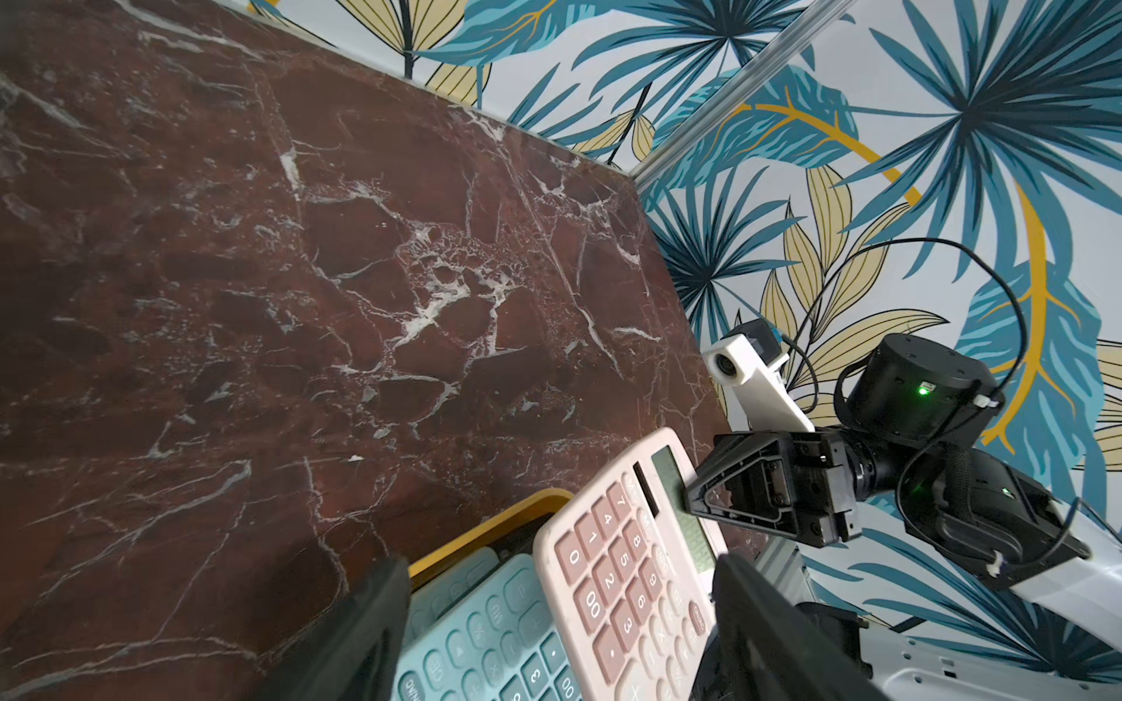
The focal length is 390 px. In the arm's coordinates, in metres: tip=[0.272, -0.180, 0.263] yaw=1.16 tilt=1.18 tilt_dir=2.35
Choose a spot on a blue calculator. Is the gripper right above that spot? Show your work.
Blue calculator: pixel (488, 653)
Going straight down, the gripper lands at: (300, 599)
Offset right in the image ≈ 0.086 m
Offset up in the image ≈ -0.026 m
Image right, in the arm's axes = (cos(yaw), sin(yaw)) = (cos(1.16), sin(1.16)) = (0.399, 0.917)
Image up, in the arm's axes = (-sin(yaw), cos(yaw)) = (-0.917, 0.399)
Move = offset right * image right + offset up * image up = 0.086 * (0.399, 0.917) + (-0.026) * (-0.917, 0.399) = (0.058, 0.068) m
Goal = tip + move = (0.272, -0.180) + (0.058, 0.068) = (0.330, -0.112) m
Length of the move = sqrt(0.058^2 + 0.068^2) = 0.089 m
Lined up (within 0.02 m)? 0.089 >= 0.02, so no
